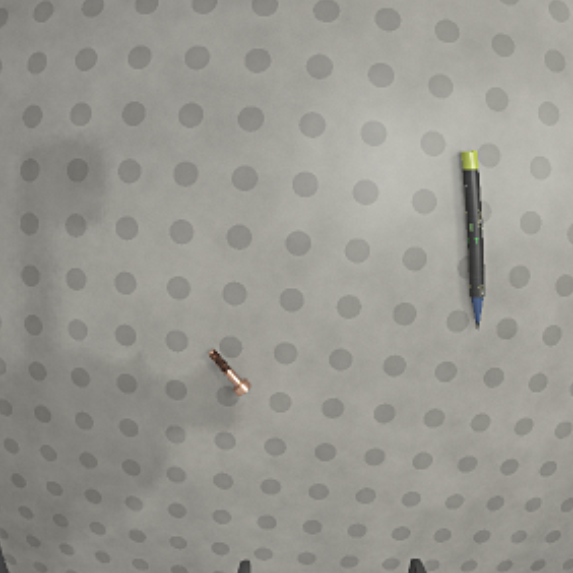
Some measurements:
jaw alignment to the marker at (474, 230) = 126 millimeters to the right, 44 millimeters up
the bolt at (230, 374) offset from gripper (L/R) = 60 millimeters to the left
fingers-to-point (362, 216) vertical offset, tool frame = 50 millimeters up
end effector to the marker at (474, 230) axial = 276 millimeters
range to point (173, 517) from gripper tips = 402 millimeters
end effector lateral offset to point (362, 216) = 42 millimeters to the right
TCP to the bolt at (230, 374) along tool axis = 282 millimeters
